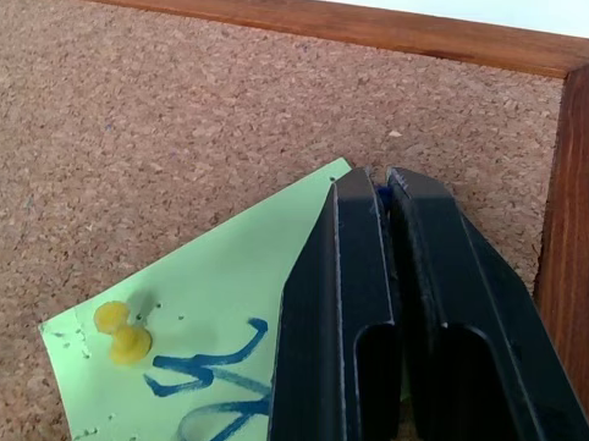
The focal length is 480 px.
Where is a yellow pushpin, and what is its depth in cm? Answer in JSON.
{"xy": [132, 341], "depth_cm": 9.2}
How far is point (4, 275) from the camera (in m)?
0.11
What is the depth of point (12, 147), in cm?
13.5
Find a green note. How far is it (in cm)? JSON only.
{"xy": [197, 297], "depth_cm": 10.1}
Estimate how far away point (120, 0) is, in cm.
18.4
